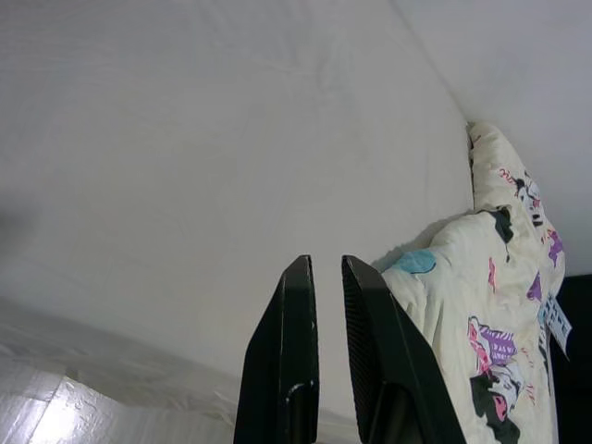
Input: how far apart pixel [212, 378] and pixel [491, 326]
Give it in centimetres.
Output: 52.2
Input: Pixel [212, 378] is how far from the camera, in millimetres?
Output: 307
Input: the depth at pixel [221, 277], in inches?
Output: 13.0
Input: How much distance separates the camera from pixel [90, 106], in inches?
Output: 11.7
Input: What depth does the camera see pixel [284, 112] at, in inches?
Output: 18.3
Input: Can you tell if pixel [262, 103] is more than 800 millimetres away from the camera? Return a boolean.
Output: False
